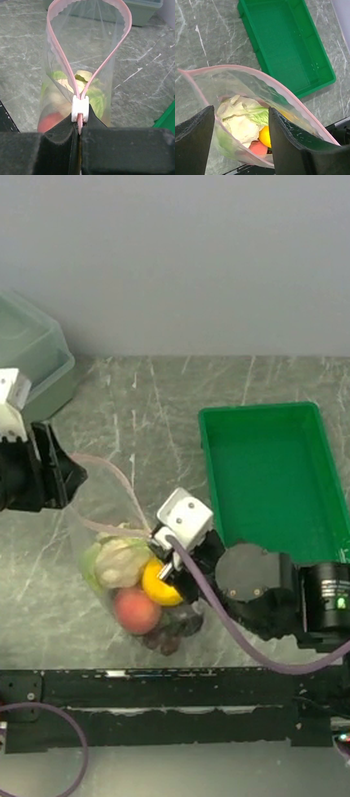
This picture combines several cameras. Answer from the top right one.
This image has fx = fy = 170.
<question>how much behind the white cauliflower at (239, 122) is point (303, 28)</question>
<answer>337 mm</answer>
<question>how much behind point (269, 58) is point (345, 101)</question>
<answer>124 mm</answer>
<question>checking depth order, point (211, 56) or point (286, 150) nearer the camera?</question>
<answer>point (286, 150)</answer>
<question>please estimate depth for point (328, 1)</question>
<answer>773 mm</answer>
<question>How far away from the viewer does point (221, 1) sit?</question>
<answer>545 mm</answer>
